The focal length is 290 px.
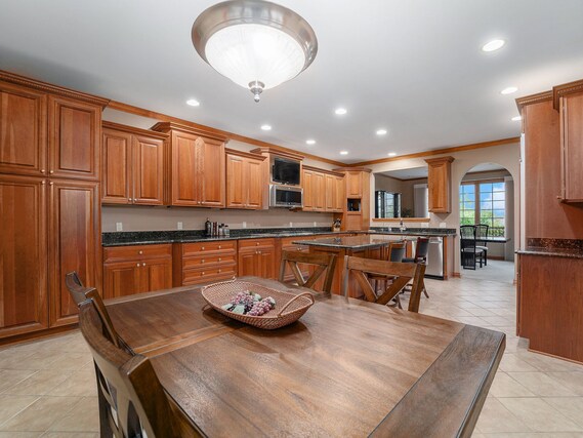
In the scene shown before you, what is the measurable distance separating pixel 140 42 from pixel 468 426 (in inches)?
121

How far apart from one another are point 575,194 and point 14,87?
5005 millimetres

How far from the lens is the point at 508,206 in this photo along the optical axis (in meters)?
8.16

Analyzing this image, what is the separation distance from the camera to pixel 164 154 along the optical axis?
3.94m

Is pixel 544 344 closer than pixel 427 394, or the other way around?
pixel 427 394

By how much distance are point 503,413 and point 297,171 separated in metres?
4.69

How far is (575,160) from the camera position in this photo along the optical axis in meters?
2.44

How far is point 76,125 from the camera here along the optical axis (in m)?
2.97

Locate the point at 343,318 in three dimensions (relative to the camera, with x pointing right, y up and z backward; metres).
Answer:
(0.23, -0.43, -1.26)

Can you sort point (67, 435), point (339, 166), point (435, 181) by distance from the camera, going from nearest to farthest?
point (67, 435)
point (435, 181)
point (339, 166)

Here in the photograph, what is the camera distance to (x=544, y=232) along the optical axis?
2.79 m

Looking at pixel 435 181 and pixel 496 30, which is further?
pixel 435 181

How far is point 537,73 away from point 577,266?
6.47ft

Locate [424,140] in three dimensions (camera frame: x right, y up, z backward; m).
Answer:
(2.46, 1.46, -5.32)

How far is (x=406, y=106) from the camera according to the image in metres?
3.75

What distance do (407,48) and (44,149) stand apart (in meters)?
3.44

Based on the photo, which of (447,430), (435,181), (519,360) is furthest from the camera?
(435,181)

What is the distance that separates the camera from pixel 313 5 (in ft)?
6.45

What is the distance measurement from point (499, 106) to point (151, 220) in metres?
4.91

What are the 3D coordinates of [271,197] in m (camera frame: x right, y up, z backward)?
(-0.37, 0.39, -5.25)

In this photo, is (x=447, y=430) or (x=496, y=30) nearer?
(x=447, y=430)

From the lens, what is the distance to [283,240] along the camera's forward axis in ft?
16.7

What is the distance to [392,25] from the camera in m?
2.17
